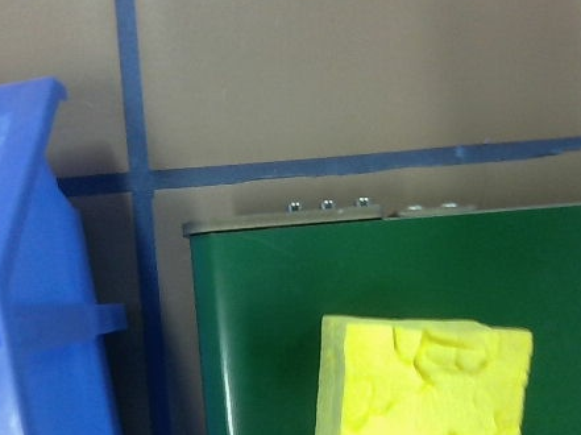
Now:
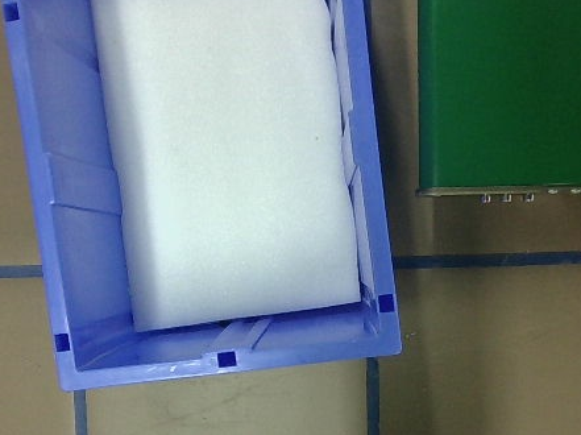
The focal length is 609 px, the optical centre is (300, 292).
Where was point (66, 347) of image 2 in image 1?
out of view
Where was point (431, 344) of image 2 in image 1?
out of view
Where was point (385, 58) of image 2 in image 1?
[181, 337]
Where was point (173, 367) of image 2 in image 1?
out of view
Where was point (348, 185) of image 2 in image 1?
out of view
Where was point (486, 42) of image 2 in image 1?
[300, 366]
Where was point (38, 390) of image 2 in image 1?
out of view
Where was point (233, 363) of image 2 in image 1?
out of view
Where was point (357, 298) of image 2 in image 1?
out of view
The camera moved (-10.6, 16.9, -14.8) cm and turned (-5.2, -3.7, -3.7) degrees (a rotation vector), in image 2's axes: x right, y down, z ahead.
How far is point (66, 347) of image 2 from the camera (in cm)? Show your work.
In image 1: out of view, so can't triangulate
Depth ≈ 35.1 cm
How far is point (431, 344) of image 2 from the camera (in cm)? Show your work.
In image 1: out of view, so can't triangulate
Depth ≈ 48.3 cm
